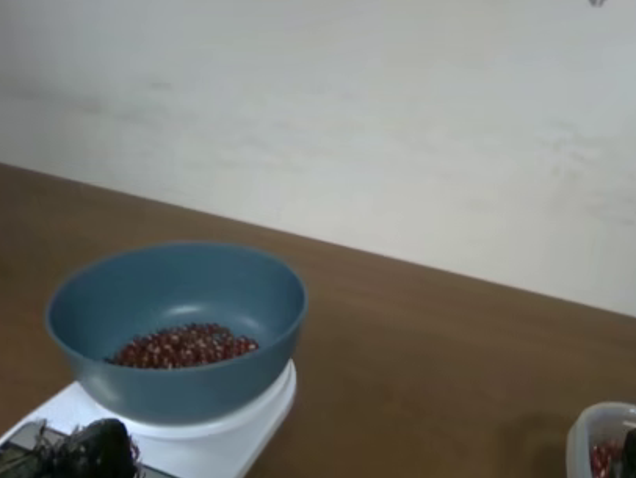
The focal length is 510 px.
Along its own axes, the gripper should go toward the scale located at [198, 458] by 118mm to the left and 180mm down.
To bring the tool in line with the bowl located at [169, 286], nudge it left.
Counting only the direction the gripper points, the bowl located at [169, 286] is ahead of the jaw tips by 301mm.
